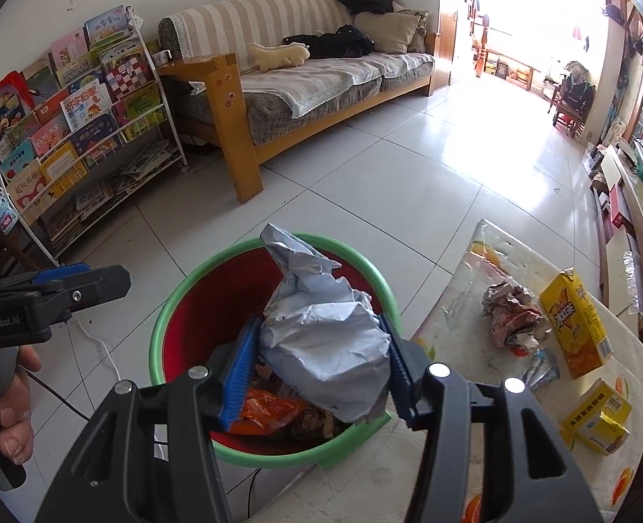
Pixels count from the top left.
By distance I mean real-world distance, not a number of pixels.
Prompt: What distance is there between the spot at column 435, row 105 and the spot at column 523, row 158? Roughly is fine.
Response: About 0.8 metres

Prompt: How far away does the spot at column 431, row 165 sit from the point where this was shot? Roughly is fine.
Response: About 1.2 metres

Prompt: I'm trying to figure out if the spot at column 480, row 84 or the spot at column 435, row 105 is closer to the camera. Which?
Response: The spot at column 435, row 105

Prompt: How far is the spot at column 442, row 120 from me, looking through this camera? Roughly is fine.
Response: About 1.5 metres

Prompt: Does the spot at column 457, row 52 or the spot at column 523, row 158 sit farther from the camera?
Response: The spot at column 457, row 52

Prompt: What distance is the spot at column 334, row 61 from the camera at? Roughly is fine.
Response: About 1.1 metres

